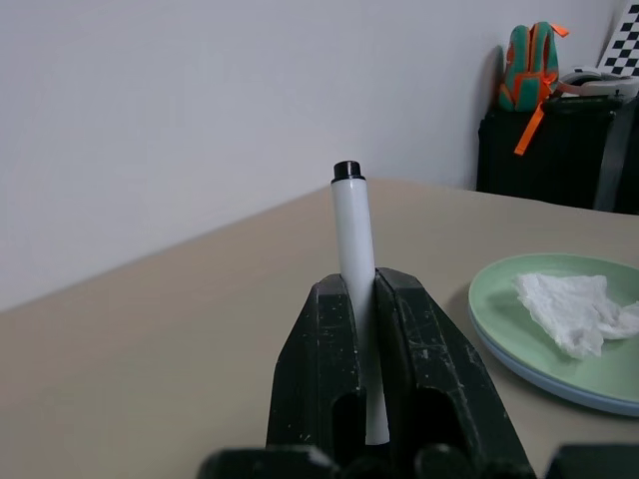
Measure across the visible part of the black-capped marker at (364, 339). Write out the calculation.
Actual size ≈ 6.4 cm
Edges: (346, 161), (376, 445)
Size in the image = √((376 − 346)² + (445 − 161)²) = 286 px
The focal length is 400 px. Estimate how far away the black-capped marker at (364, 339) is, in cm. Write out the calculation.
Distance from the camera = focal length × actual size / size in the image = 400 × 6.4 / 286 = 9.0 cm
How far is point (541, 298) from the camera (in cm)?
30.7
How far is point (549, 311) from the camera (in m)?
0.300
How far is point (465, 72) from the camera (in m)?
0.979
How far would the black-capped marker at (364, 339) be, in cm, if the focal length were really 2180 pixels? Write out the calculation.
Distance from the camera = focal length × actual size / size in the image = 2180 × 6.4 / 286 = 48.8 cm
